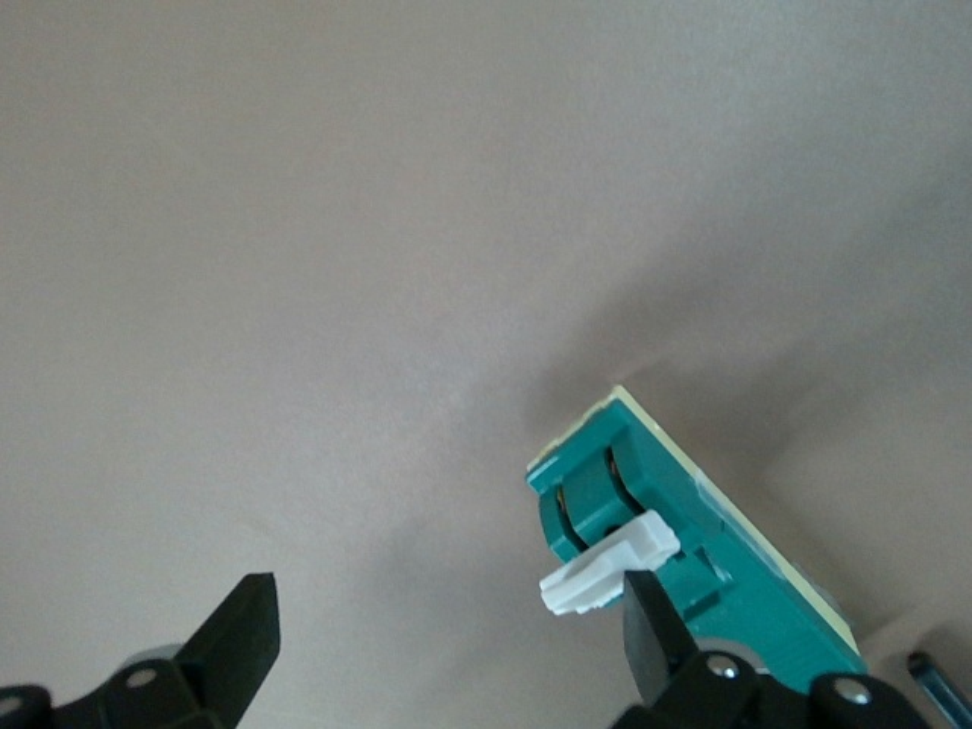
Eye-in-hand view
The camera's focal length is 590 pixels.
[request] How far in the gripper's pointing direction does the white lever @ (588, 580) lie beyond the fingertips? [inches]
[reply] 0.3 in
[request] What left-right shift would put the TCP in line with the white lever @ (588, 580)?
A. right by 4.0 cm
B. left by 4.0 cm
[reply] A
